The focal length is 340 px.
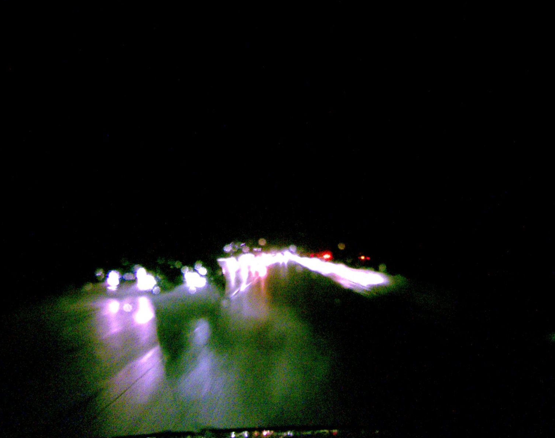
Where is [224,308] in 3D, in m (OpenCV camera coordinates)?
(-1.69, 2.85, 10.50)

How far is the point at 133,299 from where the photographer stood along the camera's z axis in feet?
45.6

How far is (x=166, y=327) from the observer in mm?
8052

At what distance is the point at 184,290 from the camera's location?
32.3 feet

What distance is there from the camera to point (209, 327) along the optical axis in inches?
307

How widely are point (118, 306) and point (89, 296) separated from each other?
480cm

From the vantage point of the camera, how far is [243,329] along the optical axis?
7366mm

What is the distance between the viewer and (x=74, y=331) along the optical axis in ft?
25.9

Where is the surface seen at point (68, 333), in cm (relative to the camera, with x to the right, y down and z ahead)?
(-494, 268, 773)

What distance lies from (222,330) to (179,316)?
283 cm

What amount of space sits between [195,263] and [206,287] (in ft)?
6.19

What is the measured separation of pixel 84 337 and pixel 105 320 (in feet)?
7.41

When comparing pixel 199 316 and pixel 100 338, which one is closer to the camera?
pixel 100 338

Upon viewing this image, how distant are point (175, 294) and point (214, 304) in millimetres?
2025

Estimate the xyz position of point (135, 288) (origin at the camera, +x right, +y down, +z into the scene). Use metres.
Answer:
(-6.14, 3.01, 14.37)

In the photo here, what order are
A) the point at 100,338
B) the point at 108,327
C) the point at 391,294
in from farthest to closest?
the point at 391,294
the point at 108,327
the point at 100,338

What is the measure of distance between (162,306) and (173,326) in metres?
1.79

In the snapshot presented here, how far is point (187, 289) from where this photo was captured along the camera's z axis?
9887 mm

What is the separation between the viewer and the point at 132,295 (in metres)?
14.5

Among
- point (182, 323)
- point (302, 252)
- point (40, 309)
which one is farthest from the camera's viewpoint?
point (40, 309)

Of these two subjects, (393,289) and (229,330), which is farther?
(393,289)

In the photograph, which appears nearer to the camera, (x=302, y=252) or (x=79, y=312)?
(x=302, y=252)

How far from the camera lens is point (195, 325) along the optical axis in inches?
319
